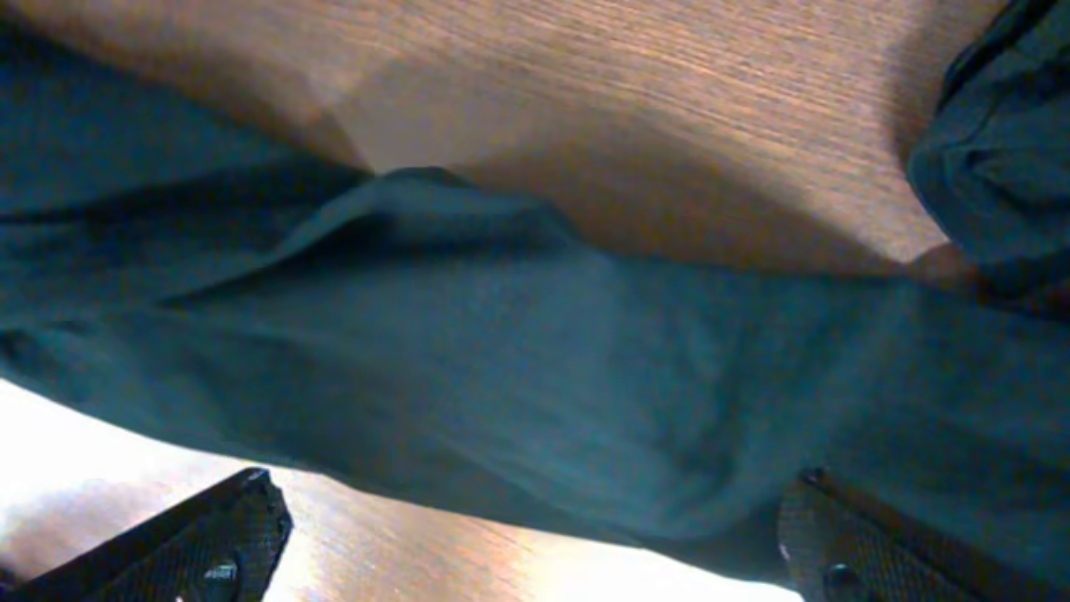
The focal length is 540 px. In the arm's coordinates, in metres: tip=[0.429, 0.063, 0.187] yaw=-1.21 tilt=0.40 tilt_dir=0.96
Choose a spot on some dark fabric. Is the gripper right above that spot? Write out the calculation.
Dark fabric: pixel (990, 158)
Where the gripper would land: (617, 334)
Offset right in the picture: about 0.149 m
Offset up in the picture: about 0.080 m
Picture right, in the arm's axes = (cos(yaw), sin(yaw)) = (cos(-1.21), sin(-1.21)) = (0.353, -0.936)
Picture up, in the arm's axes = (-sin(yaw), cos(yaw)) = (0.936, 0.353)
Move = offset right * picture right + offset up * picture up = 0.149 * (0.353, -0.936) + 0.080 * (0.936, 0.353) = (0.127, -0.111) m
New position = tip + move = (0.429, 0.063) + (0.127, -0.111) = (0.556, -0.048) m
Distance to move = sqrt(0.127^2 + (-0.111)^2) = 0.169 m
Lined up (within 0.02 m)? 0.169 >= 0.02, so no
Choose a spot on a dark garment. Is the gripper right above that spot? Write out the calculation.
Dark garment: pixel (377, 331)
Where the gripper would land: (617, 334)
Offset right in the picture: about -0.131 m
Offset up in the picture: about -0.005 m
Picture right, in the arm's axes = (cos(yaw), sin(yaw)) = (cos(-1.21), sin(-1.21)) = (0.353, -0.936)
Picture up, in the arm's axes = (-sin(yaw), cos(yaw)) = (0.936, 0.353)
Move = offset right * picture right + offset up * picture up = -0.131 * (0.353, -0.936) + (-0.005) * (0.936, 0.353) = (-0.051, 0.121) m
New position = tip + move = (0.429, 0.063) + (-0.051, 0.121) = (0.378, 0.184) m
Distance to move = sqrt((-0.051)^2 + 0.121^2) = 0.131 m
Lined up (within 0.02 m)? 0.131 >= 0.02, so no
